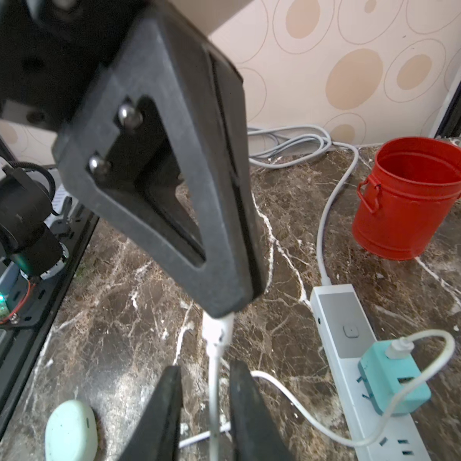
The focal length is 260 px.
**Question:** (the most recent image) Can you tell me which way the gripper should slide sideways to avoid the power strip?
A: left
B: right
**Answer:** A: left

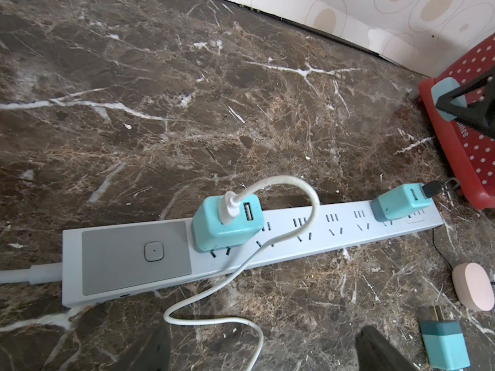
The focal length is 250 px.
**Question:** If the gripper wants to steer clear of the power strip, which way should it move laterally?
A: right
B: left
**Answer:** A: right

